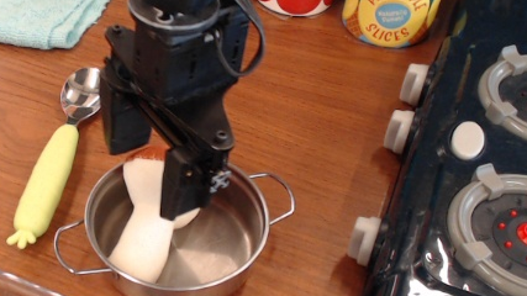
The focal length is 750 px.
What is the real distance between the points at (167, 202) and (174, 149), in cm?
3.6
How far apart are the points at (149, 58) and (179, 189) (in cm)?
6.3
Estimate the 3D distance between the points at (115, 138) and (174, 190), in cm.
6.5
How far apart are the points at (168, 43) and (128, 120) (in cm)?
8.7
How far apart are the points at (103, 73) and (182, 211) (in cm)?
8.1
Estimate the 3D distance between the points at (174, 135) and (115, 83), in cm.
4.7
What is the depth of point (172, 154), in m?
0.344
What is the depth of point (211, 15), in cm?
31.9
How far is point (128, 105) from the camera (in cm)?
39.4
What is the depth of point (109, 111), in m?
0.392
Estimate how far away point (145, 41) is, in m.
0.337
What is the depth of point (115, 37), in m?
0.379
